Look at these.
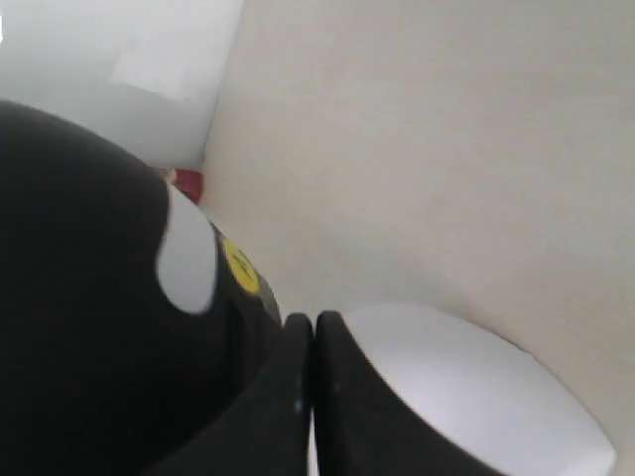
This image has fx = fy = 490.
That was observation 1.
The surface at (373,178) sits 0.451 m from the camera.
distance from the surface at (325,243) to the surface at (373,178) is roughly 0.092 m
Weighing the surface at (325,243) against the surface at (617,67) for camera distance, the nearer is the surface at (617,67).
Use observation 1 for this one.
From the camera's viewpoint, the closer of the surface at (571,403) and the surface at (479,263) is the surface at (571,403).
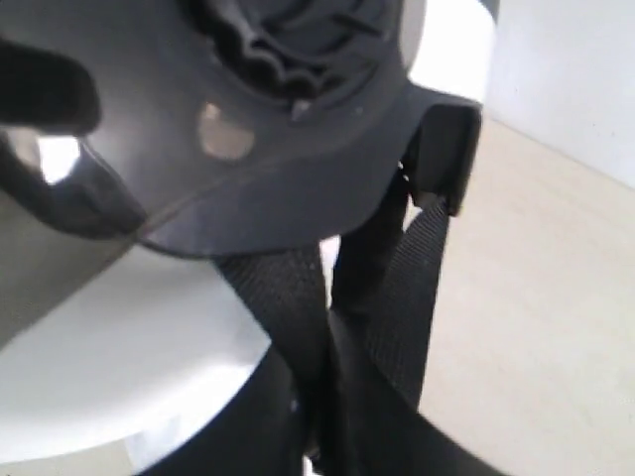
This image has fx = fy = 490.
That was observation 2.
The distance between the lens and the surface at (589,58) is 0.457 m.
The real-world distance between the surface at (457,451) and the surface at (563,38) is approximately 0.500 m.
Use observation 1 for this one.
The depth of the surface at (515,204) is 0.313 m.
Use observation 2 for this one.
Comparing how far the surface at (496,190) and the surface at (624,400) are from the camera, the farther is the surface at (496,190).
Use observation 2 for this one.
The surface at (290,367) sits 0.089 m from the camera.
